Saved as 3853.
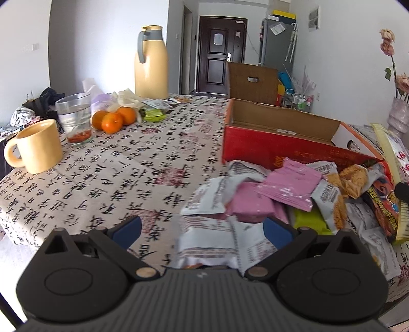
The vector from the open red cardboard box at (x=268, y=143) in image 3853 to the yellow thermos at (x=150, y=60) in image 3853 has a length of 0.6 meters.
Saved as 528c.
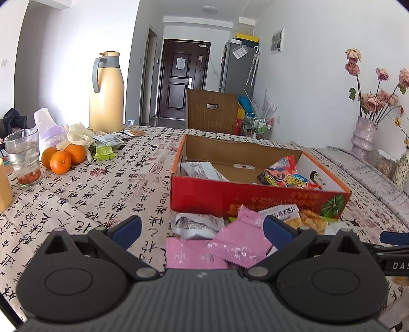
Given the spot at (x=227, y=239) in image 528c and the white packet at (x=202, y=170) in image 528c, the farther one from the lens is the white packet at (x=202, y=170) in image 528c.
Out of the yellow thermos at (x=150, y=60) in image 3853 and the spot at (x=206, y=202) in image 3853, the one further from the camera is the yellow thermos at (x=150, y=60) in image 3853.
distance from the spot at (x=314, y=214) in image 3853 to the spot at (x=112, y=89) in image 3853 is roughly 3.4 meters
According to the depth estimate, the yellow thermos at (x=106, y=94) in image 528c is 0.6 meters from the camera.
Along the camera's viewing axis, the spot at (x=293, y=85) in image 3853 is 2.3 meters out.
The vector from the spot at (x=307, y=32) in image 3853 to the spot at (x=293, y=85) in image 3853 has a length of 0.9 meters.
